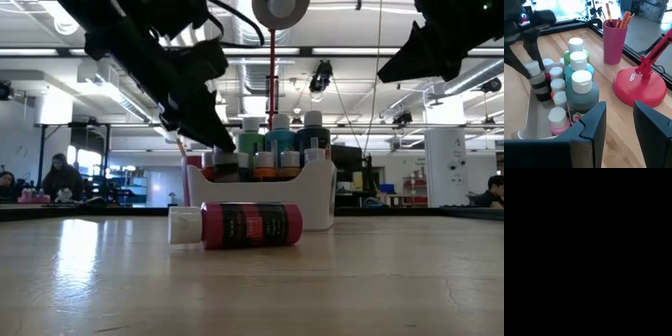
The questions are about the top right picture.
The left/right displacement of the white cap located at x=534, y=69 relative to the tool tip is 6 inches to the left.
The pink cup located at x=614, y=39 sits 15 inches from the gripper's fingertips.
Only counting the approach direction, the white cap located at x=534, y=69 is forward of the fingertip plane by 7 inches.
